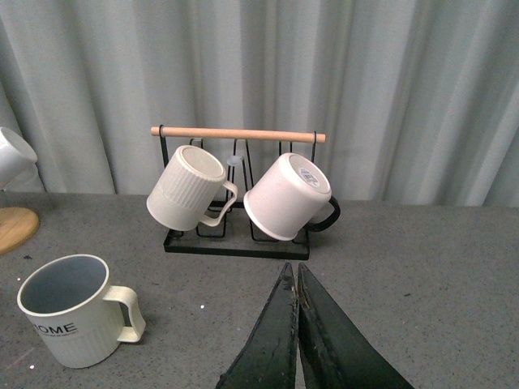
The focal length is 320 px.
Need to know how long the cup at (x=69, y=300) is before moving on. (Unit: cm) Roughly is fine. The length of the cup at (x=69, y=300) is about 12 centimeters.
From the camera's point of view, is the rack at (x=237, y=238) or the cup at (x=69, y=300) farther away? Measured from the camera, the farther of the cup at (x=69, y=300) and the rack at (x=237, y=238) is the rack.
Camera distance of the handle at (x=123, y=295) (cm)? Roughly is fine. The handle at (x=123, y=295) sits 32 centimeters from the camera.
